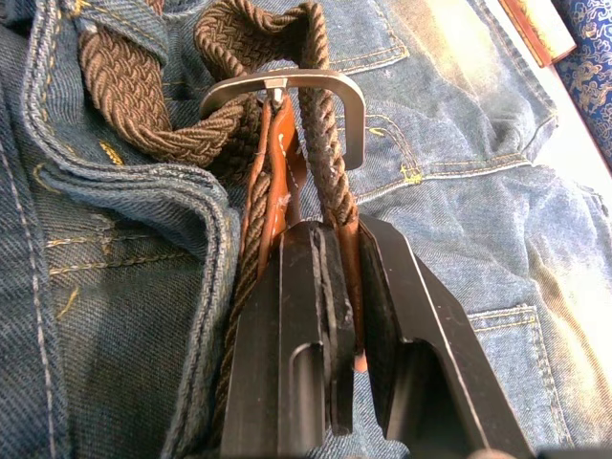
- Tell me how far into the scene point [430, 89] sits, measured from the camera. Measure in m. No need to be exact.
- approximately 0.26 meters
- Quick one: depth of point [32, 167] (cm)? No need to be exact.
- approximately 9 centimeters
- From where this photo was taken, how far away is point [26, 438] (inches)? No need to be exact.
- approximately 3 inches
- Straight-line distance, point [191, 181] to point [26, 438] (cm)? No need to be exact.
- approximately 6 centimeters
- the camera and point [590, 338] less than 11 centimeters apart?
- no
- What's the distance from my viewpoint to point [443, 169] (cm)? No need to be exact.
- approximately 23 centimeters
